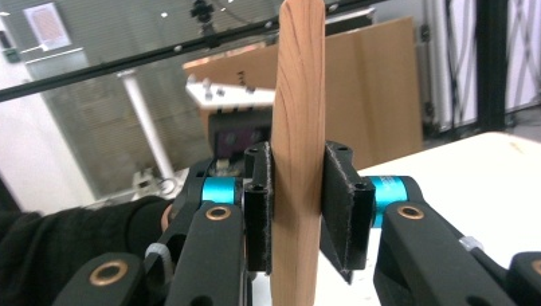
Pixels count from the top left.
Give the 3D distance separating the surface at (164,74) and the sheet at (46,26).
approximately 0.89 metres
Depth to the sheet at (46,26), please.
approximately 2.15 metres
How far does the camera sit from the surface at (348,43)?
approximately 1.72 metres
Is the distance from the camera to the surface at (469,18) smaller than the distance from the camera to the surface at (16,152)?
yes
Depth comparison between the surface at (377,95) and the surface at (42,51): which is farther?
the surface at (42,51)
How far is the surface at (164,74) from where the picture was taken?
approximately 2.40 metres
